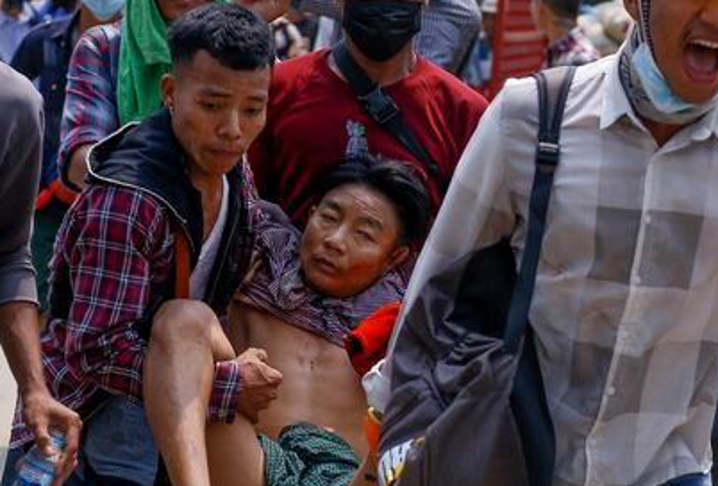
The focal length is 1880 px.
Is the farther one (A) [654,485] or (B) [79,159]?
(B) [79,159]

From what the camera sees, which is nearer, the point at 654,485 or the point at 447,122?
the point at 654,485

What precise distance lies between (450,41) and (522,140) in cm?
315

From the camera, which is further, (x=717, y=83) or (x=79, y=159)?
(x=79, y=159)

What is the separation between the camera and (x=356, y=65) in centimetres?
475

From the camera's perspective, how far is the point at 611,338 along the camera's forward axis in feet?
11.8

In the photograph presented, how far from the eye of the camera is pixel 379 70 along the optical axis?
4777mm

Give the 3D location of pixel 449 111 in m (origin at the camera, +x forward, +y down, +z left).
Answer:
(4.81, -0.33, -0.23)

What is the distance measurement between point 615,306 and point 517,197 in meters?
0.29

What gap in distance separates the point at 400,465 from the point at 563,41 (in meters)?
5.88

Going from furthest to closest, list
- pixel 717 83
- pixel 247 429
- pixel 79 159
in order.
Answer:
pixel 79 159 → pixel 247 429 → pixel 717 83

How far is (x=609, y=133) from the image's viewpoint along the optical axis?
11.8 feet

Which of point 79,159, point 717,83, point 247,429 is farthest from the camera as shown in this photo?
point 79,159

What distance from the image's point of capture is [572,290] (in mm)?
3602

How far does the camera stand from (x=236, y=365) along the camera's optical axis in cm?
411

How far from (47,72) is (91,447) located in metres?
3.24

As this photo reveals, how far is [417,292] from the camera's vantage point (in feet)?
12.3

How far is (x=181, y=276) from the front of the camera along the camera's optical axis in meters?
4.17

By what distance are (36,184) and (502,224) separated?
1.07 meters

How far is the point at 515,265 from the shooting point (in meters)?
3.72

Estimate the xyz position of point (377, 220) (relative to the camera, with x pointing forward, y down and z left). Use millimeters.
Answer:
(4414, -52, -44)

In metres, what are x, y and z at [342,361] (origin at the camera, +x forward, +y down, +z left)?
(4.37, 0.28, 0.04)

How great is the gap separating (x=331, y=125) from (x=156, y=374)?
2.92 feet
